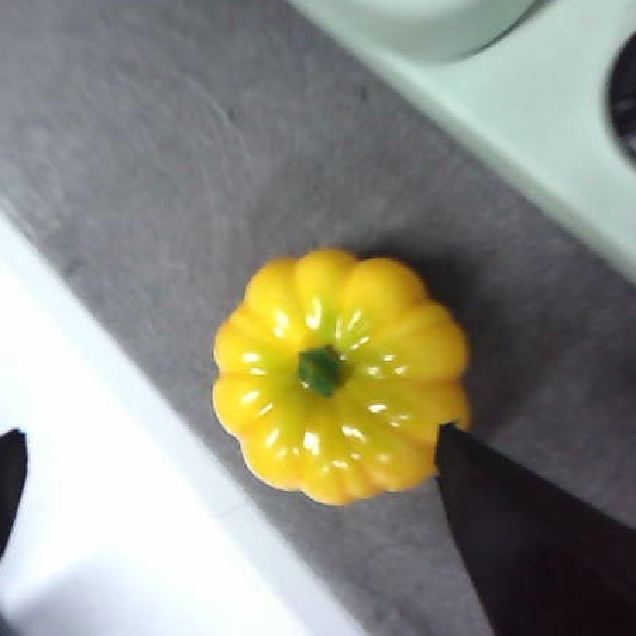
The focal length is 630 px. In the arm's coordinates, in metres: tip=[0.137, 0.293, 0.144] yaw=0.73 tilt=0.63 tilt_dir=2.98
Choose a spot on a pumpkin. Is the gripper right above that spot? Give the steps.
Pumpkin: at (340, 374)
Where the gripper would land: (327, 421)
Offset right in the image ≈ 0.004 m
Offset up in the image ≈ 0.013 m
Image right, in the arm's axes = (cos(yaw), sin(yaw)) = (cos(0.73), sin(0.73)) = (0.745, 0.667)
Image up, in the arm's axes = (-sin(yaw), cos(yaw)) = (-0.667, 0.745)
Move = offset right × image right + offset up × image up = 0.004 × (0.745, 0.667) + 0.013 × (-0.667, 0.745) = (-0.006, 0.012) m
Goal = tip + move = (0.137, 0.293) + (-0.006, 0.012) = (0.131, 0.305) m
Distance to move = √((-0.006)² + 0.012²) = 0.013 m
Lined up (within 0.02 m)? 0.013 < 0.02, so yes
